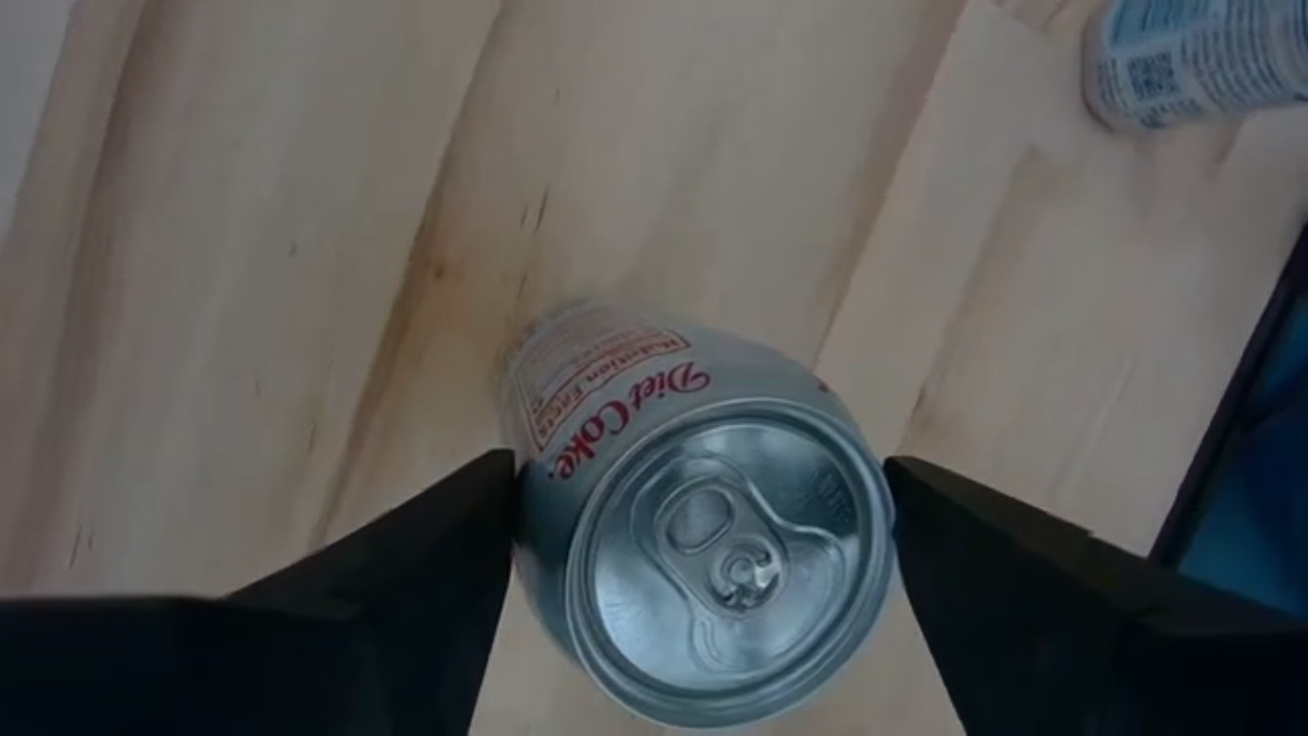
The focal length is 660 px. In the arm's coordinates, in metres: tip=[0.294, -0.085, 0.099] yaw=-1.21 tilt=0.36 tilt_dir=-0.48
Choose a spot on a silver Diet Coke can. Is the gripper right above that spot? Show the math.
Silver Diet Coke can: at (716, 536)
Going straight down, the gripper lands at: (719, 489)
Error right in the image ≈ -0.003 m
Error up in the image ≈ -0.005 m
Image right, in the arm's axes = (cos(yaw), sin(yaw)) = (cos(-1.21), sin(-1.21)) = (0.353, -0.936)
Image up, in the arm's axes = (-sin(yaw), cos(yaw)) = (0.936, 0.353)
Move = error right · image right + error up · image up = -0.003 · (0.353, -0.936) + (-0.005) · (0.936, 0.353) = (-0.006, 0.001) m
Target = tip + move = (0.294, -0.085) + (-0.006, 0.001) = (0.288, -0.084) m
Distance to move = √((-0.006)² + 0.001²) = 0.006 m
Lined up (within 0.02 m)? 0.006 < 0.02, so yes
